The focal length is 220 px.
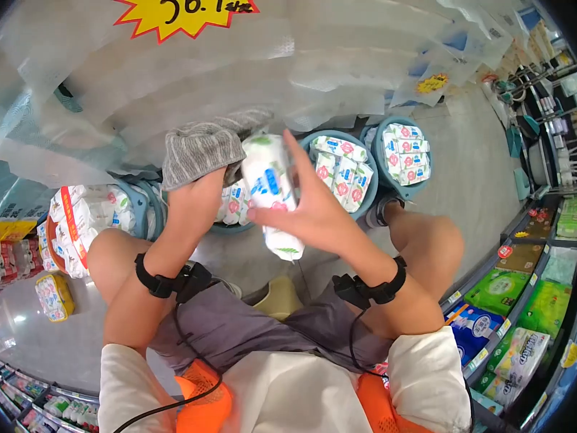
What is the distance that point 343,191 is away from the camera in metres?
0.62

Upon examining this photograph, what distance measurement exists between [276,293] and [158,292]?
465 millimetres

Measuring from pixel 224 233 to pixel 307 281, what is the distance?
13.58 inches

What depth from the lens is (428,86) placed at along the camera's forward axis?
466 mm

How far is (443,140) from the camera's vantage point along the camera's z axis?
89.2cm

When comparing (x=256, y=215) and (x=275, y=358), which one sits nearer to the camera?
(x=256, y=215)

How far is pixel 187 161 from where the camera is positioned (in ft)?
0.61

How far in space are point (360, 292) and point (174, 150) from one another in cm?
29.7

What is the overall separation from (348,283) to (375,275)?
0.167 ft

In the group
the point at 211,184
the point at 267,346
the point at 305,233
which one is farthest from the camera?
the point at 267,346

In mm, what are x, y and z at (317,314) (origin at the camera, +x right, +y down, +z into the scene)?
(67, 218, 461)

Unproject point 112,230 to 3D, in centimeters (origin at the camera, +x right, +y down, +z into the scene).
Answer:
(-32.0, 2.6, 31.1)

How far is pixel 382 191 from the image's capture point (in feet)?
2.52

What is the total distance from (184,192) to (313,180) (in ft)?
0.51

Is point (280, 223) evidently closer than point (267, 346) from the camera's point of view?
Yes

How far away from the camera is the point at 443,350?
0.22 metres

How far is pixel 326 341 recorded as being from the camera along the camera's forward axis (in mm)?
410

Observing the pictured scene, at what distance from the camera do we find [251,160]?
24.2 cm

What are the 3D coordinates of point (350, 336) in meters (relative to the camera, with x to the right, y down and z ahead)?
(0.128, 0.243, 0.392)

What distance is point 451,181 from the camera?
2.917 feet

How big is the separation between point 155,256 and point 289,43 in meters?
0.33

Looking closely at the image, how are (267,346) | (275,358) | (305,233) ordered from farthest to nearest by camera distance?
(267,346)
(275,358)
(305,233)

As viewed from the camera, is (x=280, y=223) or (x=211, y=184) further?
(x=280, y=223)
